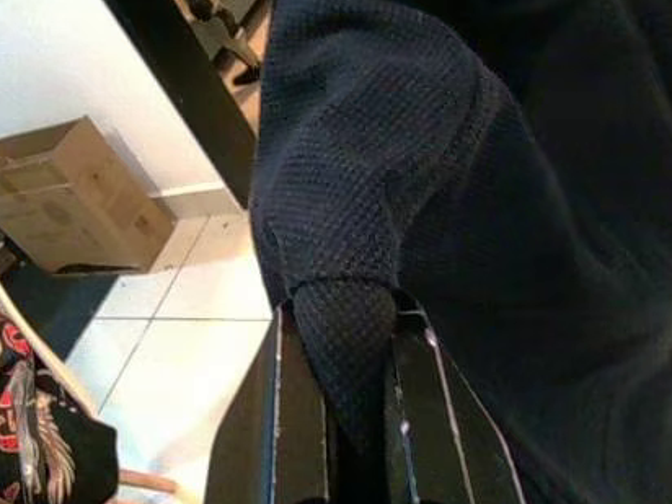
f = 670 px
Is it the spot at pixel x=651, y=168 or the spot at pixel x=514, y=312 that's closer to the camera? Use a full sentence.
Comparing how far the spot at pixel x=651, y=168 and the spot at pixel x=514, y=312 are from the camera, the nearer is the spot at pixel x=514, y=312.
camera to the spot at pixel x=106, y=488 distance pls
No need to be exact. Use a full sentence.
The camera sees the spot at pixel x=106, y=488 at a depth of 27 in.
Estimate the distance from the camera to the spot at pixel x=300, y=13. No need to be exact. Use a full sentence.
From where the picture was taken, the spot at pixel x=300, y=13 is about 4 in away.
